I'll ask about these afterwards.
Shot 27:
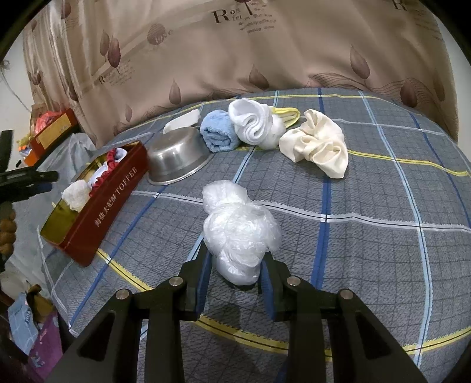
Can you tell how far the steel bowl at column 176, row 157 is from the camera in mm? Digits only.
241

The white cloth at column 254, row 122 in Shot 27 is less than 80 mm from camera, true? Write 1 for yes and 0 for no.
0

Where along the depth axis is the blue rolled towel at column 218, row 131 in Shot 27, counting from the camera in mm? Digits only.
246

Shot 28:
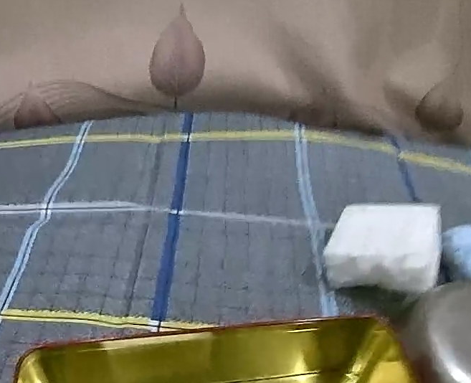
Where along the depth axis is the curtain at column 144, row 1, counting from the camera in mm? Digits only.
388

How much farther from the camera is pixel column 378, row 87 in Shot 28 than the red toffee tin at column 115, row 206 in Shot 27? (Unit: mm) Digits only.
206

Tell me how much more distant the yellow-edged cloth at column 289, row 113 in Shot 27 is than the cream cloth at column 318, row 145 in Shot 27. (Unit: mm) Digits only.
93

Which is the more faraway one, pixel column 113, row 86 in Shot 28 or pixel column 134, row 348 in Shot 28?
pixel column 113, row 86 in Shot 28

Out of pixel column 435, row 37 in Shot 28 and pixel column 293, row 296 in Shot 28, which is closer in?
pixel column 293, row 296 in Shot 28

